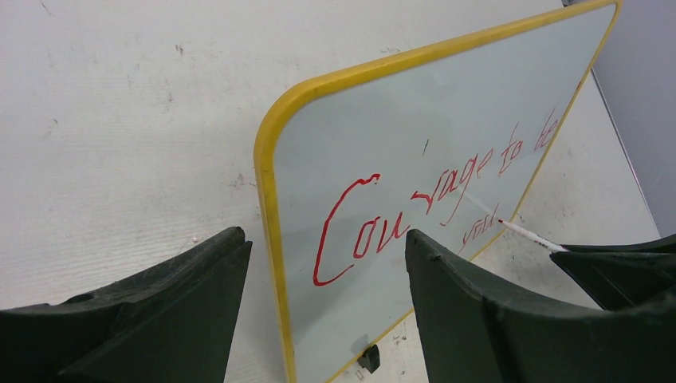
Input: between the surface at (x=487, y=192) and the surface at (x=489, y=294) which is further from camera
Output: the surface at (x=487, y=192)
Input: How far is the surface at (x=137, y=174) from me, looking through this camera, in inches? No need to be exact.
Output: about 12 in
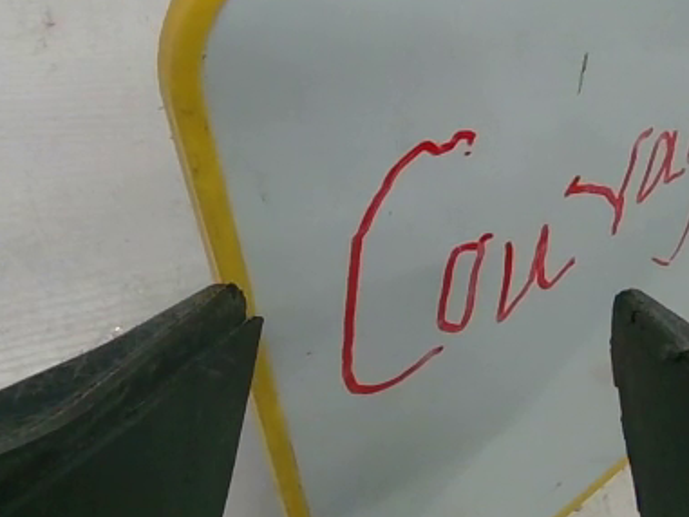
Input: between the surface at (x=15, y=461) and the surface at (x=219, y=143) which is further from camera
Output: the surface at (x=219, y=143)
Input: How far is the surface at (x=592, y=467) from me, looking through this camera, in inches? No need to be exact.
Output: about 13 in
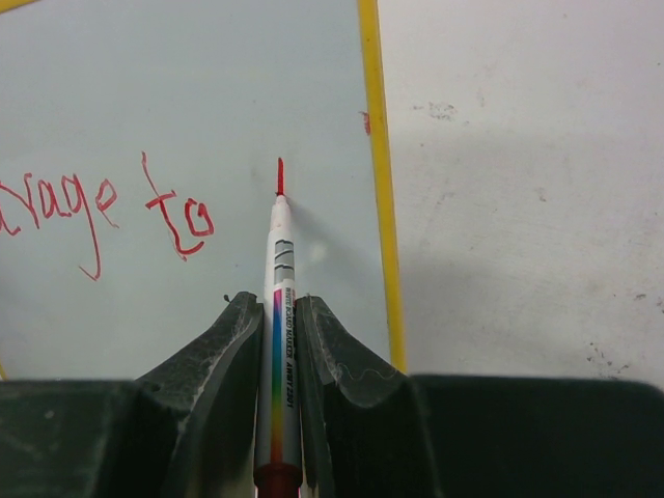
Input: between the surface at (x=140, y=289) and the surface at (x=162, y=92) which is further from camera
Output: the surface at (x=140, y=289)
Input: How far is the surface at (x=475, y=241) from me, looking through this camera, in inches? No need to be exact.
Output: about 13 in
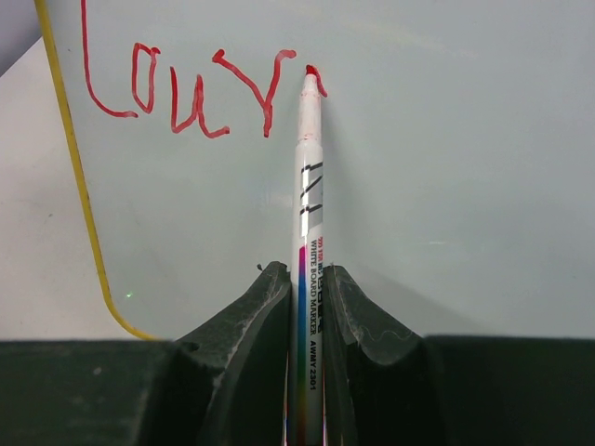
Input: between the surface at (x=541, y=128) and the surface at (x=178, y=305) which is further from camera
Output: the surface at (x=178, y=305)
Input: How far is the surface at (x=174, y=36) from me, looking through this camera, in inches? No need to be exact.
Output: about 7 in
